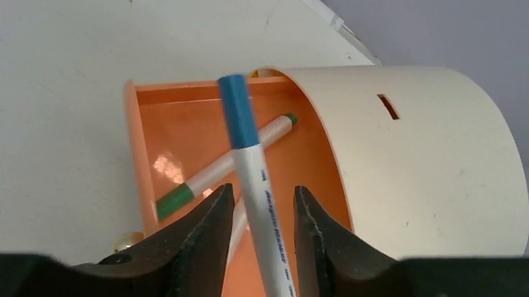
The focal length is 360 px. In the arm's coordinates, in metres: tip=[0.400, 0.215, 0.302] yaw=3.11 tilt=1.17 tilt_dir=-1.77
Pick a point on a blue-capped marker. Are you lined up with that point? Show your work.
Blue-capped marker: pixel (247, 151)
Going straight down, the gripper lands at: (262, 192)
Offset right in the image ≈ -0.010 m
Offset up in the image ≈ 0.014 m
Image right, in the arm's axes = (cos(yaw), sin(yaw)) = (cos(3.11), sin(3.11)) = (-1.000, 0.032)
Image up, in the arm's axes = (-sin(yaw), cos(yaw)) = (-0.032, -1.000)
Move = offset right · image right + offset up · image up = -0.010 · (-1.000, 0.032) + 0.014 · (-0.032, -1.000) = (0.010, -0.014) m
Goal = tip + move = (0.400, 0.215) + (0.010, -0.014) = (0.410, 0.201) m
Distance to move = √(0.010² + (-0.014)²) = 0.017 m
Lined up (within 0.02 m)? 0.017 < 0.02, so yes
